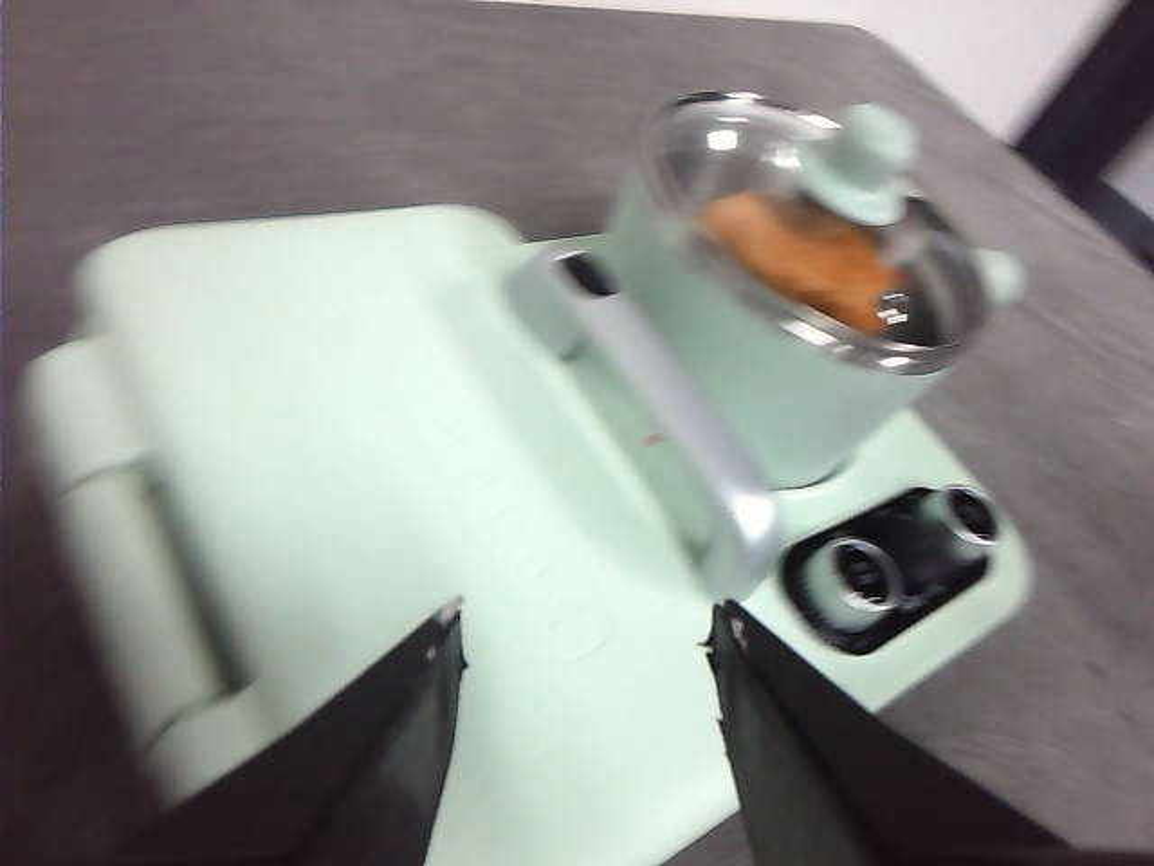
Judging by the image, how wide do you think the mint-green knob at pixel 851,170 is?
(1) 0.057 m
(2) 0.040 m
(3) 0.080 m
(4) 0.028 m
(2)

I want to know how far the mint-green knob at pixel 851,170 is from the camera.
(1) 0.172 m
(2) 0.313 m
(2)

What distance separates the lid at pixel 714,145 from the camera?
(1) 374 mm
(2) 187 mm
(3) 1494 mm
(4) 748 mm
(1)

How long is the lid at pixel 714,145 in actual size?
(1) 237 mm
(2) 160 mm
(2)

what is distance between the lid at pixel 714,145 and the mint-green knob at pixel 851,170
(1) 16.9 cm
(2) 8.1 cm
(2)

